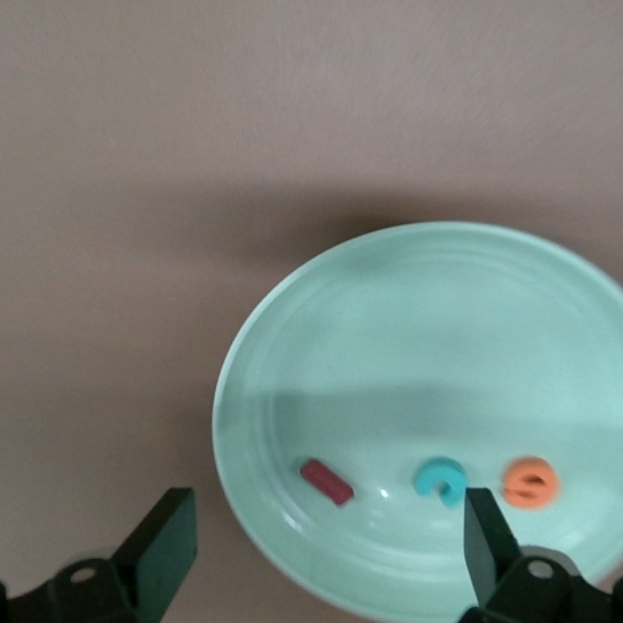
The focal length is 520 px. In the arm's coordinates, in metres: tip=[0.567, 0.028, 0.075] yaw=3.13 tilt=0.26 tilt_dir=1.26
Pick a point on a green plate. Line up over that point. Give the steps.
Green plate: at (472, 343)
Where the gripper would land: (353, 386)
Offset right in the picture ≈ 0.054 m
Offset up in the picture ≈ 0.022 m
Picture right, in the arm's axes = (cos(yaw), sin(yaw)) = (cos(3.13), sin(3.13)) = (-1.000, 0.012)
Picture up, in the arm's axes = (-sin(yaw), cos(yaw)) = (-0.012, -1.000)
Move = offset right × picture right + offset up × picture up = 0.054 × (-1.000, 0.012) + 0.022 × (-0.012, -1.000) = (-0.054, -0.021) m
Target = tip + move = (0.567, 0.028) + (-0.054, -0.021) = (0.513, 0.007) m
Length of the move = √((-0.054)² + (-0.021)²) = 0.058 m
Already lined up (within 0.02 m)? 0.058 ≥ 0.02, so no
